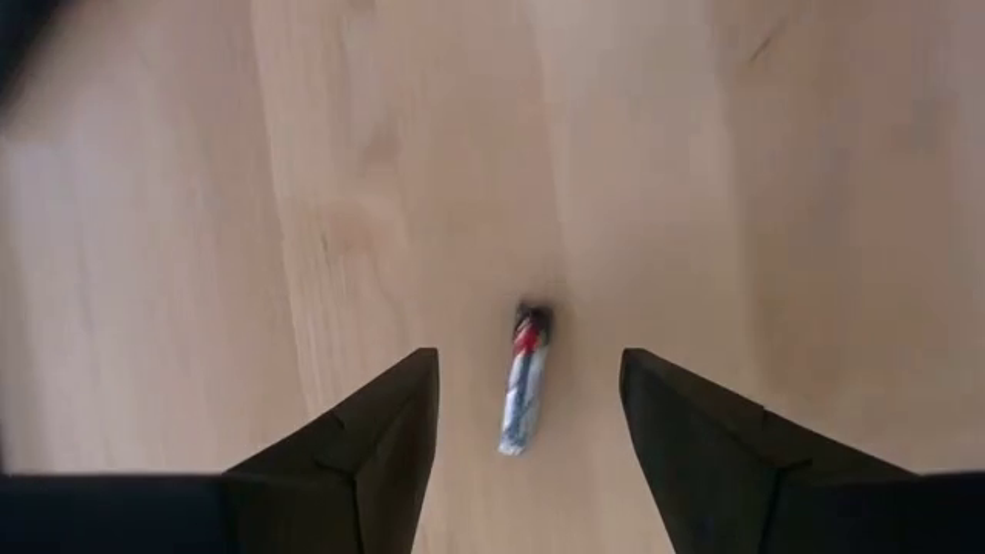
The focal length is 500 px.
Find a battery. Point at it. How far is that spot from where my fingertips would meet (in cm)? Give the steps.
Where the fingertips would meet: pixel (542, 369), depth ~ 11.0 cm
Battery: pixel (534, 316), depth ~ 14.0 cm
Ahead = object depth - fingertip depth = 14.0 - 11.0 = 3.0 cm
Right of the fingertips ~ 0.1 cm
Down from the fingertips ~ -1.0 cm
Distance = sqrt(ahead**2 + right**2 + down**2) = sqrt(3.0**2 + 0.1**2 + (-1.0)**2) = 3.2 cm
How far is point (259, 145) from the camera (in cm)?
16.8
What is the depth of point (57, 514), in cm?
3.4
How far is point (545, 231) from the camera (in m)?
0.14
